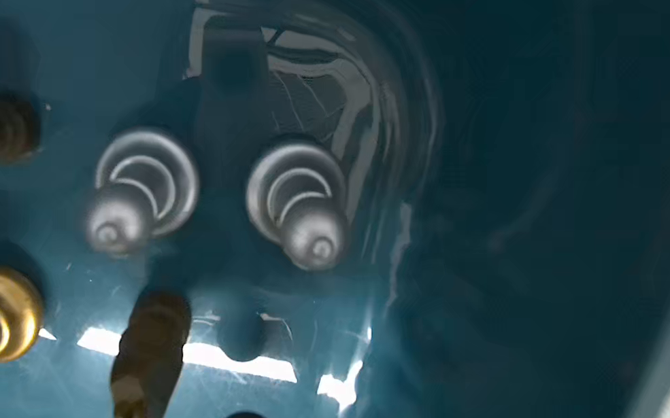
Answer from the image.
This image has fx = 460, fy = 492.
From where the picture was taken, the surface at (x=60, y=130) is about 102mm away.
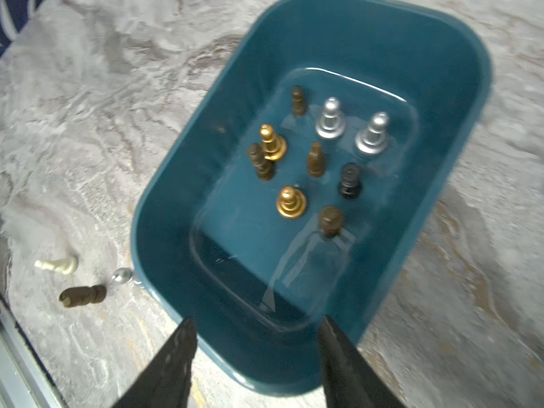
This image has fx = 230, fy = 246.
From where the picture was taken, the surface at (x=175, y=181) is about 178mm away.
